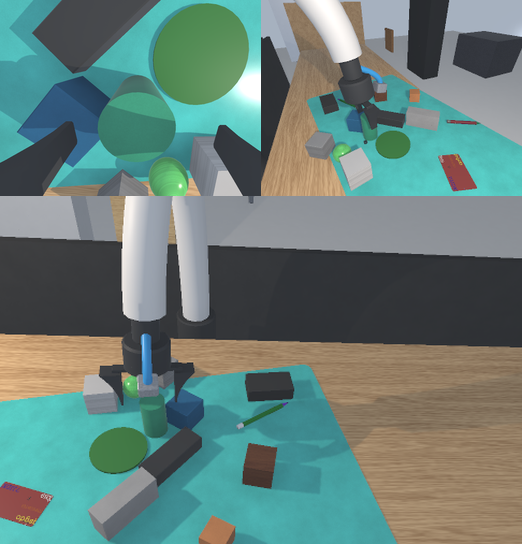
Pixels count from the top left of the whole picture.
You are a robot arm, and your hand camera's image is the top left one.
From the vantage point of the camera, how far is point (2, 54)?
0.14 m

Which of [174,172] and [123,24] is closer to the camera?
[123,24]

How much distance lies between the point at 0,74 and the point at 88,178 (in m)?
0.15

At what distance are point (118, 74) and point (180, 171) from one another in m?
0.12

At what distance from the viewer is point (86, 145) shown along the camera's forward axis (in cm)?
10.5

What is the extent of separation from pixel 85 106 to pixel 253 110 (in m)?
0.18

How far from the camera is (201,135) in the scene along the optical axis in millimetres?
150

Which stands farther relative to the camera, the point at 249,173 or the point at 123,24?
the point at 123,24

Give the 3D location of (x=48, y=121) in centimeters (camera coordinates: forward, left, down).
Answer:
(10.0, 5.7, 1.7)

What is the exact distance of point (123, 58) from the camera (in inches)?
5.16

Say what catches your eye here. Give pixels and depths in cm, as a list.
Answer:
- coaster (201, 54): 12.1 cm
- ball (168, 178): 12.5 cm
- block (88, 28): 9.9 cm
- cube (68, 107): 9.6 cm
- cylinder (136, 121): 6.9 cm

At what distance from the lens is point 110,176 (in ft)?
0.57

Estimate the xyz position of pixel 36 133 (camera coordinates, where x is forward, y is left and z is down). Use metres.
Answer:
(0.104, 0.067, 0.026)

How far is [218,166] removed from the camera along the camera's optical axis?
106mm

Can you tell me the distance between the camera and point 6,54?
138mm

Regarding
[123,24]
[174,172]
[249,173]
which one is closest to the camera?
[249,173]

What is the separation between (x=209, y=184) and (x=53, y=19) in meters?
0.19

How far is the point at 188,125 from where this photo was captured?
0.484 ft
